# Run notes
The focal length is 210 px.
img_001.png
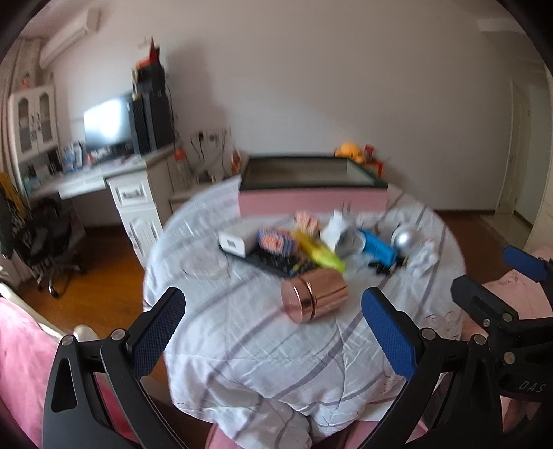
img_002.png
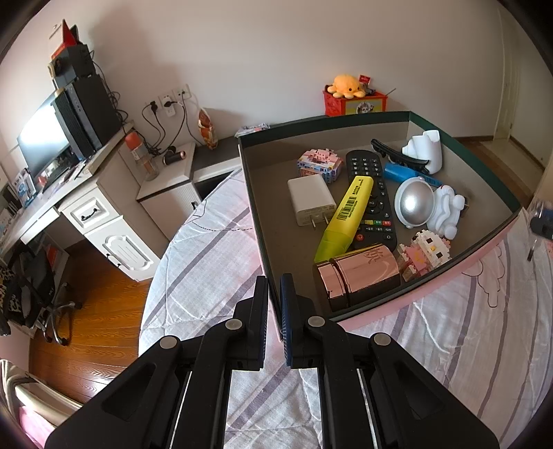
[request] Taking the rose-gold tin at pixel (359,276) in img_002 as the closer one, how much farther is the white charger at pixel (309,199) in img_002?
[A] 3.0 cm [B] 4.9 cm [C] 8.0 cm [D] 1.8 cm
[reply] [C] 8.0 cm
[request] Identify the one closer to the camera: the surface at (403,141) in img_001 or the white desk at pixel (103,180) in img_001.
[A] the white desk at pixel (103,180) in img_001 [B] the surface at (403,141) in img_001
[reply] [A] the white desk at pixel (103,180) in img_001
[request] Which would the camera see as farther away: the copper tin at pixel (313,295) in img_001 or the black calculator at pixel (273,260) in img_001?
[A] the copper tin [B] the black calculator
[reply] [B] the black calculator
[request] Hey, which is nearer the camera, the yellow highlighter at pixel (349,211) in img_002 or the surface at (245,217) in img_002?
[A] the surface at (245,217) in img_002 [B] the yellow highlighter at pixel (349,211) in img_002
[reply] [B] the yellow highlighter at pixel (349,211) in img_002
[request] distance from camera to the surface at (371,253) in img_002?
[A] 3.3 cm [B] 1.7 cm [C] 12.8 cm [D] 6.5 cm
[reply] [C] 12.8 cm
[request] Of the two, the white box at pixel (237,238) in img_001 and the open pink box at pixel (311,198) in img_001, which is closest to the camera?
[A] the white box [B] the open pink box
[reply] [A] the white box
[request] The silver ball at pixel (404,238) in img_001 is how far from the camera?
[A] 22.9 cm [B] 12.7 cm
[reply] [A] 22.9 cm
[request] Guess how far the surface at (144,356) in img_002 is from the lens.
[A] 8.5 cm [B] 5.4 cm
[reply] [B] 5.4 cm
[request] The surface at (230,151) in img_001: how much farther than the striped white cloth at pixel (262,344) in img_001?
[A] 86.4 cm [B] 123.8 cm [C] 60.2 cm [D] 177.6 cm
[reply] [B] 123.8 cm
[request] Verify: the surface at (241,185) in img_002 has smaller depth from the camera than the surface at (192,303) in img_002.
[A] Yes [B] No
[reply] [B] No
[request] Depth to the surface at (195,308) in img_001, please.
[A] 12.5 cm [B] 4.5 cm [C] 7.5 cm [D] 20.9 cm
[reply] [D] 20.9 cm
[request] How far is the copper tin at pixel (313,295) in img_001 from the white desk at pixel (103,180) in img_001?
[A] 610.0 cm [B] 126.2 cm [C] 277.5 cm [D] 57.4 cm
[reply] [B] 126.2 cm
